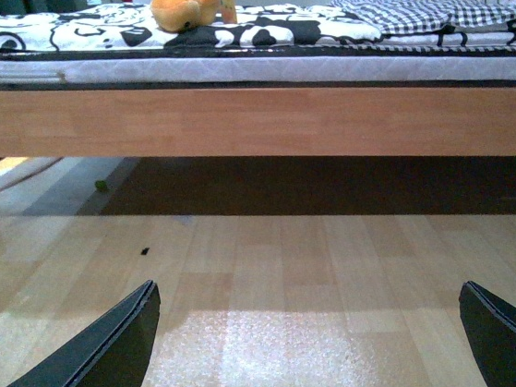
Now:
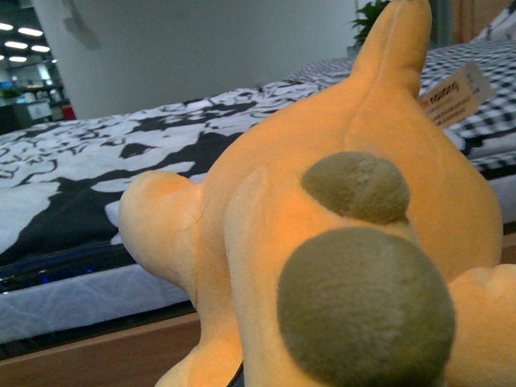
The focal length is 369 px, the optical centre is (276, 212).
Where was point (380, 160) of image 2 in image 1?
moved
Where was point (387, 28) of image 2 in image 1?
out of view
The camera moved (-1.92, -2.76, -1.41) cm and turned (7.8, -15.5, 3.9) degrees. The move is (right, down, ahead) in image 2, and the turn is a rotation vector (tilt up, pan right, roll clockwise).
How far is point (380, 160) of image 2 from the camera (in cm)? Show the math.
In image 1: it moved, so can't triangulate
Depth by eye ≈ 6.9 cm
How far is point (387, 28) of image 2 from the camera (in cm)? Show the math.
In image 1: out of view, so can't triangulate
Depth by eye ≈ 16.1 cm
